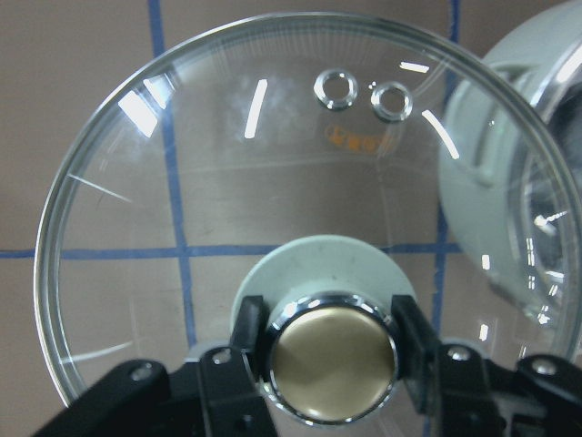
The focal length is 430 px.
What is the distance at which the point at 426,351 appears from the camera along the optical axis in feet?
0.379

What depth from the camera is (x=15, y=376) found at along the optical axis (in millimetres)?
437

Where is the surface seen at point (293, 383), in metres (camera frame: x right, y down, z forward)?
(-0.002, 0.051, 0.129)

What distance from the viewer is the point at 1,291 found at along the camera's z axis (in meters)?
0.413

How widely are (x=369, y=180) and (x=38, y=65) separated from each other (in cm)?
30.0

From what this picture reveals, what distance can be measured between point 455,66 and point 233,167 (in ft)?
0.759

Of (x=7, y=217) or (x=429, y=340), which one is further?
(x=7, y=217)

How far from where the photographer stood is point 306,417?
0.130 metres

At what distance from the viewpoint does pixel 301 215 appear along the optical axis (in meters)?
0.391

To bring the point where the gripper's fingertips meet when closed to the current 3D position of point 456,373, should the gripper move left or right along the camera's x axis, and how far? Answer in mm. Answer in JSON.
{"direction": "right", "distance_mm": 26}

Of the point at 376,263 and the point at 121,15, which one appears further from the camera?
the point at 121,15

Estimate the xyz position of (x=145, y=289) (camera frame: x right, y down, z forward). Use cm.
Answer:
(-14.4, 6.8, 39.9)

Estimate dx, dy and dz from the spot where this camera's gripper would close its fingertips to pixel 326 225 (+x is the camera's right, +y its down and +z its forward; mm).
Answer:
(14, -31, 233)

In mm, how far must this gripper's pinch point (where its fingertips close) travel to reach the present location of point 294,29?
124

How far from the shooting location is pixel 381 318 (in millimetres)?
129

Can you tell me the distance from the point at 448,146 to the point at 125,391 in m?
0.254

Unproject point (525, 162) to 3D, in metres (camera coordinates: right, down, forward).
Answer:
(0.106, -0.025, 0.198)

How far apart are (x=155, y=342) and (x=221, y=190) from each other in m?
0.165

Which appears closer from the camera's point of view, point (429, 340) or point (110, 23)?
point (429, 340)

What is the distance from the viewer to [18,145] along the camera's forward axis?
1.231 feet

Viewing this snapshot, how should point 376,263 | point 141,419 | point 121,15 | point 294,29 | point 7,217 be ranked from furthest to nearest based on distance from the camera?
point 7,217 → point 121,15 → point 294,29 → point 376,263 → point 141,419

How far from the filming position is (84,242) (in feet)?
1.123

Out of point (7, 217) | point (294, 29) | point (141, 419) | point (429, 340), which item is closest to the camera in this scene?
point (141, 419)

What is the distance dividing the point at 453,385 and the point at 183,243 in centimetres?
33.3

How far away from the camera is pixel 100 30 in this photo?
0.351 meters

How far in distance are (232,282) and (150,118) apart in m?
0.241

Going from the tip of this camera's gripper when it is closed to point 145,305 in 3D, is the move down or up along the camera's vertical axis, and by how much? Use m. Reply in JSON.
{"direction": "down", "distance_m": 0.045}
